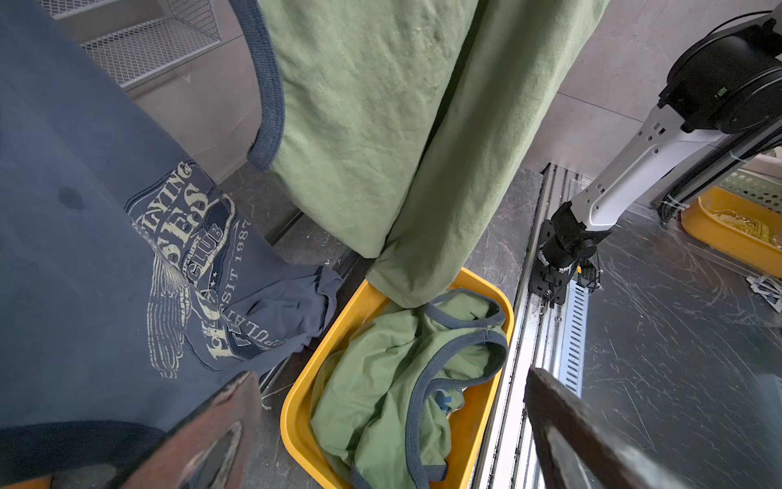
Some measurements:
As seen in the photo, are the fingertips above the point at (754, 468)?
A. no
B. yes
B
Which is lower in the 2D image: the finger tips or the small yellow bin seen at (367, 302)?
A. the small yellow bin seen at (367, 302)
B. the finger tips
B
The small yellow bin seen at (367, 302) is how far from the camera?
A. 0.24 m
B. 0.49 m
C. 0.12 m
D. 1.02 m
B
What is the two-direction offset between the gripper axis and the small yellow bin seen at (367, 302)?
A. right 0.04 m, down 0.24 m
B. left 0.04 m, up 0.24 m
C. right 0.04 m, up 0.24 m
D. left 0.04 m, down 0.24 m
D
